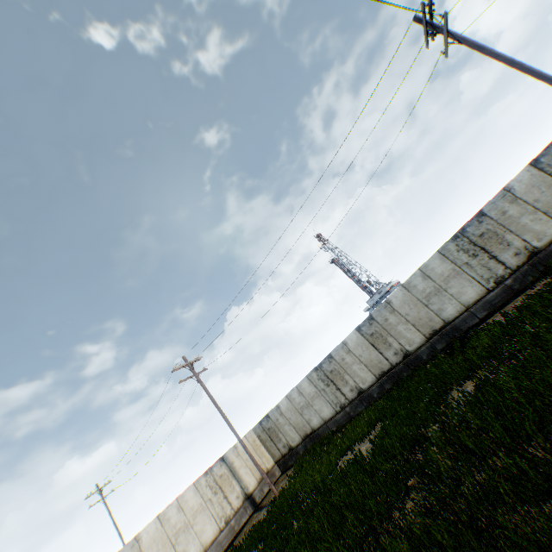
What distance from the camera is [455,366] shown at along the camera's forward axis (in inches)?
372

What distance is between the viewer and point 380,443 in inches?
381

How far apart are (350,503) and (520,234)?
12.7m

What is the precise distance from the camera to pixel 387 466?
773 centimetres

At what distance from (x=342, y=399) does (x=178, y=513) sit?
434 inches

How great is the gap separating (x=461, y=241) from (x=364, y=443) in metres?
10.4

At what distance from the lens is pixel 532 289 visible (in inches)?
453

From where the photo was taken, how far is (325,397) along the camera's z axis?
58.5ft

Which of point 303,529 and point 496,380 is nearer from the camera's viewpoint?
point 496,380

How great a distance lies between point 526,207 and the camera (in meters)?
12.0

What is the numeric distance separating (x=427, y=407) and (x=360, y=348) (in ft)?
22.3

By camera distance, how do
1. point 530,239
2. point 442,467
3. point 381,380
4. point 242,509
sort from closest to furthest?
point 442,467
point 530,239
point 381,380
point 242,509

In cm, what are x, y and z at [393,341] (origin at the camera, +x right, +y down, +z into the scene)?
(654, 366, 1533)

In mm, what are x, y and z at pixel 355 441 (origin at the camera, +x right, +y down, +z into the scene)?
(3826, 7920, 13234)

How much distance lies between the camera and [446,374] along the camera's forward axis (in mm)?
10367

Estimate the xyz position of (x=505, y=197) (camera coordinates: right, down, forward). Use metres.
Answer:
(10.24, -3.48, 12.30)

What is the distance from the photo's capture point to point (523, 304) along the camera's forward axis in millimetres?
11023

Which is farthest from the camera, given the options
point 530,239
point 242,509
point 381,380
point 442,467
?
point 242,509

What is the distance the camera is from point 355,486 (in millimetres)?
8281

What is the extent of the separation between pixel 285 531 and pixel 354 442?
14.5 ft

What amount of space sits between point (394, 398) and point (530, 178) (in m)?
11.3

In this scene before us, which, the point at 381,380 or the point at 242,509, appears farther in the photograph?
the point at 242,509

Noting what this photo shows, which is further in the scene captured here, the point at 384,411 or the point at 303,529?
the point at 384,411
